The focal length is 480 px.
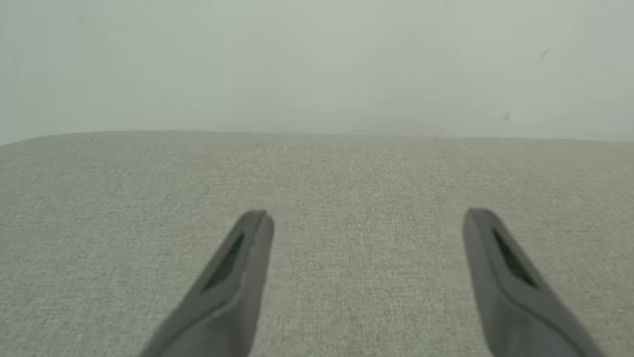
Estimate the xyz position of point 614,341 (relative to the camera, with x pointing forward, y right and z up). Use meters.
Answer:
(0.205, 0.137, -0.075)

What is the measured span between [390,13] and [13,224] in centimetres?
47.0

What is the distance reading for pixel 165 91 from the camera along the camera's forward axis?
0.660 metres

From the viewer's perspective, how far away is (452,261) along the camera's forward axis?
0.252m

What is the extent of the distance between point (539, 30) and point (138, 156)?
0.515m

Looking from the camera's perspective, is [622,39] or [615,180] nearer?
[615,180]

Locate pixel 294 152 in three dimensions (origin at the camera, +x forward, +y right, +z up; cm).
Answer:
(37.4, -1.6, 2.0)

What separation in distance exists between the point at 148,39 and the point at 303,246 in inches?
18.25

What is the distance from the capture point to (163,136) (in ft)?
1.352

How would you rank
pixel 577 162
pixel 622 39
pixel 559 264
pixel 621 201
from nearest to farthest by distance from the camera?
pixel 559 264 → pixel 621 201 → pixel 577 162 → pixel 622 39

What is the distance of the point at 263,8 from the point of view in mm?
600

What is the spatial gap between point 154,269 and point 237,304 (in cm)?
19.1

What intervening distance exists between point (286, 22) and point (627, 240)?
469 millimetres

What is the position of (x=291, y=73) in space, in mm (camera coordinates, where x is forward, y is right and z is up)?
(643, -32, 138)

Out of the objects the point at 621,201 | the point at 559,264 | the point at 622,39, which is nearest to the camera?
the point at 559,264

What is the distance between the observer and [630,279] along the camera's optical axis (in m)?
0.238

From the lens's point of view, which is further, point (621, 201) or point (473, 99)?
point (473, 99)

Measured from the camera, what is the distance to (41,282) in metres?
0.256

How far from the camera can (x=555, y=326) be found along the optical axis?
0.070 m

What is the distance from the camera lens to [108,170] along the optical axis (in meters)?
0.357

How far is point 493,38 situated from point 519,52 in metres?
0.042

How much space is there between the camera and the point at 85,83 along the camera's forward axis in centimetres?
65.8

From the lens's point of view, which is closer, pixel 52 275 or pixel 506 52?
pixel 52 275
